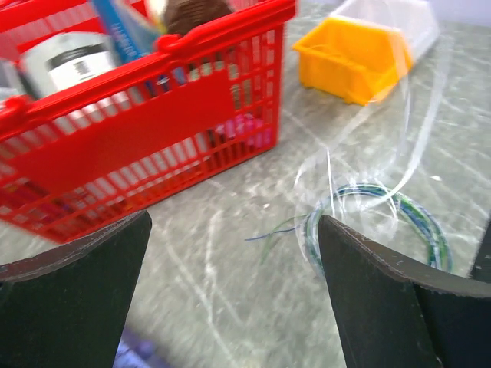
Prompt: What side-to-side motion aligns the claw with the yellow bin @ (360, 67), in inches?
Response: About 7.3 inches right, I think.

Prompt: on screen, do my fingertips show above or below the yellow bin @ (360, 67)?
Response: The fingertips appear below the yellow bin @ (360, 67) in the image.

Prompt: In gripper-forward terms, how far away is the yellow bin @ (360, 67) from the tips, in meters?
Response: Still 0.369 meters.

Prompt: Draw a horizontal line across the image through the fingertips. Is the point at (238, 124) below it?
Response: No.

